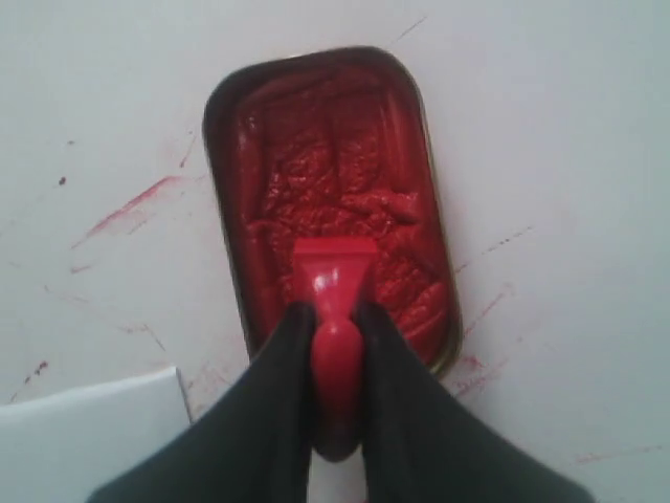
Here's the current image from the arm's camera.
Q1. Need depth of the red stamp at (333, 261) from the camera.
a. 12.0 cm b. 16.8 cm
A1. a

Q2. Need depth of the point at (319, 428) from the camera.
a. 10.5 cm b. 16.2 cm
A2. a

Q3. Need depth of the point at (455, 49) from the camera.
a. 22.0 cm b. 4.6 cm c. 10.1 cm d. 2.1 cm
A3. a

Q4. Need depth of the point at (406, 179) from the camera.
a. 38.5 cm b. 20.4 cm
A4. b

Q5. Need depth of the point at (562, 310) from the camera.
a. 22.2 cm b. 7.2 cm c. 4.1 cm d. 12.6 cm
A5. a

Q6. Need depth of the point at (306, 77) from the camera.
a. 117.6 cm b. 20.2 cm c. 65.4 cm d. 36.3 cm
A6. b

